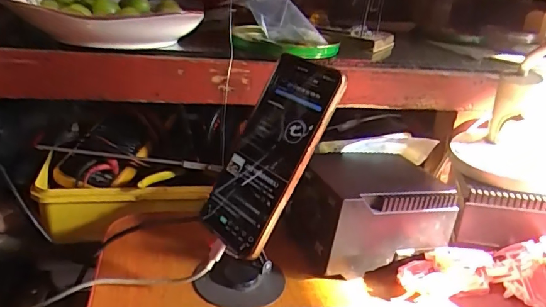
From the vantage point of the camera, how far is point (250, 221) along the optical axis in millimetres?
364

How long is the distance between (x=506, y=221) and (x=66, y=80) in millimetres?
469

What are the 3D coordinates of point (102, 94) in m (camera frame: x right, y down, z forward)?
(-0.170, -0.059, 0.451)

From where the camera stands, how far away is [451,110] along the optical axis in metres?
0.57

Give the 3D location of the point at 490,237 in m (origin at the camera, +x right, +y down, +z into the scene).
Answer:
(0.235, 0.090, 0.486)

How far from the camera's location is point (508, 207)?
0.46 metres

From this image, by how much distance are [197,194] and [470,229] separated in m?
0.31

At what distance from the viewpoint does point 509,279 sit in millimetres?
426

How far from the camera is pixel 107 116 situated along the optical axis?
65.8 cm

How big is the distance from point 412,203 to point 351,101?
6.00 inches

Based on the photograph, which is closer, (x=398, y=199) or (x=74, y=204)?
(x=398, y=199)

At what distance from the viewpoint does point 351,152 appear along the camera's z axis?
1.733 ft

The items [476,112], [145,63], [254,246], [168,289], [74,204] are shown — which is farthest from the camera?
[476,112]

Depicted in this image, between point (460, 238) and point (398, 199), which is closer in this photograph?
point (398, 199)

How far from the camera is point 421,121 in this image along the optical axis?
853mm

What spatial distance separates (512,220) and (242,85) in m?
0.32

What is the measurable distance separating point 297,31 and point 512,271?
0.35 metres

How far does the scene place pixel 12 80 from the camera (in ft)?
1.44

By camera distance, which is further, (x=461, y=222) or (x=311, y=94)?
(x=461, y=222)

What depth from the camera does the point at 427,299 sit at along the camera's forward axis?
1.349 ft

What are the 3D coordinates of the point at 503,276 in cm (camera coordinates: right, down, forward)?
(22.0, 11.7, 43.0)

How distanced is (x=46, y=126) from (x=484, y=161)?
620 mm

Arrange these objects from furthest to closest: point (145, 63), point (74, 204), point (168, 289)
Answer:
point (74, 204), point (145, 63), point (168, 289)
